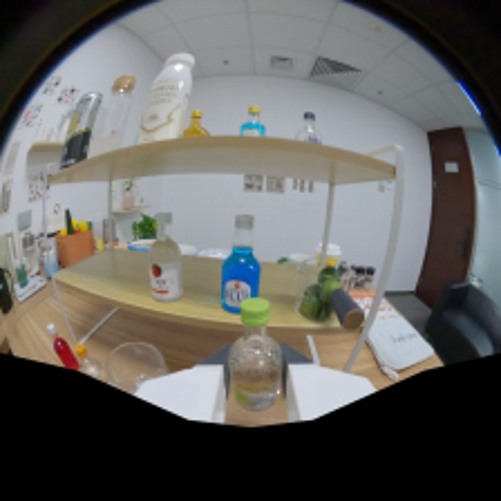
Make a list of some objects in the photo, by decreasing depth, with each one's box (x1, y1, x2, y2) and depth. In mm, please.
- small yellow bottle: [183, 110, 210, 136], 252 mm
- wooden two-tier shelf: [49, 136, 403, 331], 243 mm
- clear glass liquor bottle: [239, 105, 266, 136], 238 mm
- clear glass liquor bottle: [295, 112, 322, 143], 237 mm
- clear glass liquor bottle: [148, 212, 183, 302], 193 mm
- clear glass liquor bottle: [221, 215, 262, 313], 185 mm
- clear glass bowl: [105, 342, 168, 394], 150 mm

